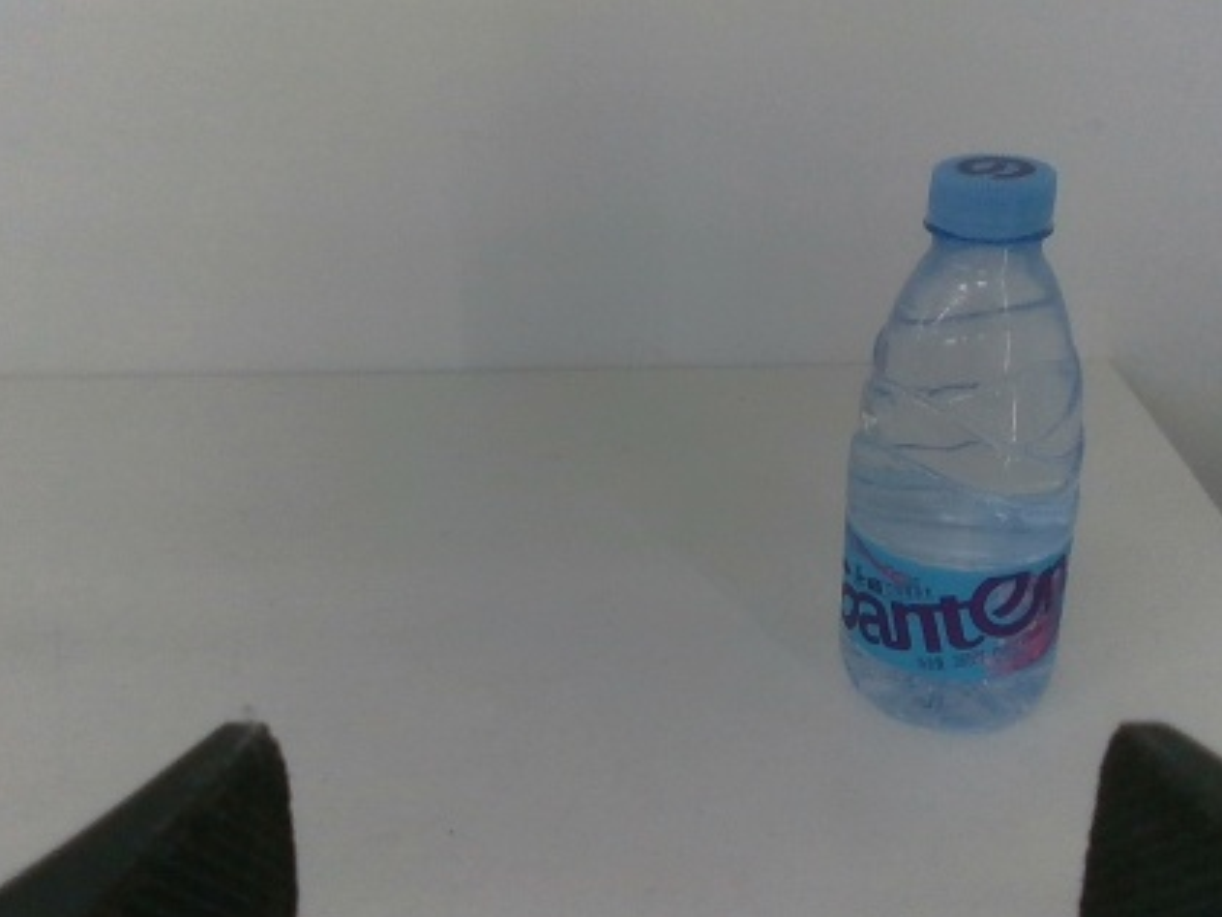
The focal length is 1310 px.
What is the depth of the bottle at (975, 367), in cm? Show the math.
True size ≈ 16.6 cm
Opposite edges: (935, 723), (999, 155)
Size in the image = √((999 − 935)² + (723 − 155)²) = 572 px
Distance = focal length × true size ÷ size in the image = 1310 × 16.6 ÷ 572 = 38.0 cm
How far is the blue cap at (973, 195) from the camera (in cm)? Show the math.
True size ≈ 3.1 cm
Opposite edges: (929, 192), (1053, 202)
Size in the image = √((1053 − 929)² + (202 − 192)²) = 124 px
Distance = focal length × true size ÷ size in the image = 1310 × 3.1 ÷ 124 = 32.8 cm
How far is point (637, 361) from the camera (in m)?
0.64
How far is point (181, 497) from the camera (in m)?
0.54
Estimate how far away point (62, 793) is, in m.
0.38
